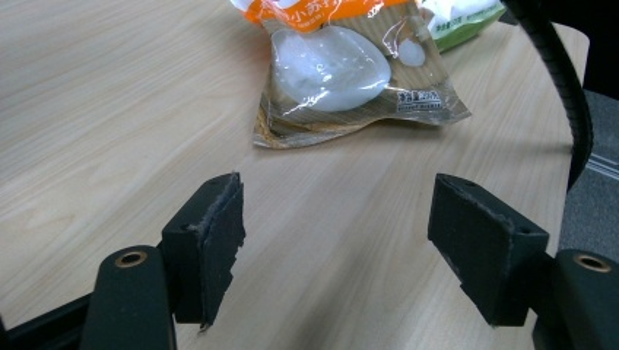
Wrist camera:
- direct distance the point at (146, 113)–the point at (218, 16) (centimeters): 15.3
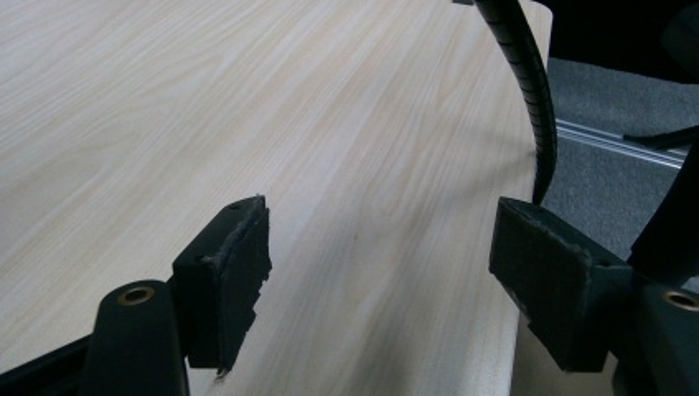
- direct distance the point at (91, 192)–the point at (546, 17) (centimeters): 38.3
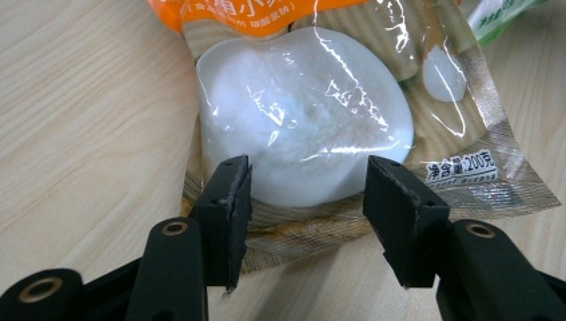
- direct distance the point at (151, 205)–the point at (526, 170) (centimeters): 15.7
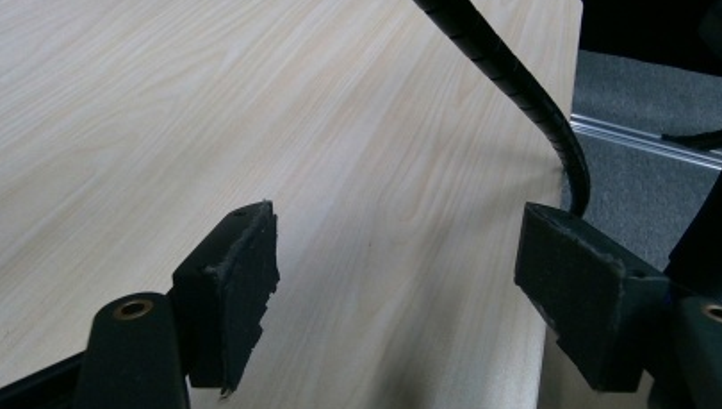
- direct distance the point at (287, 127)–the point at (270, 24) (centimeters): 12.2
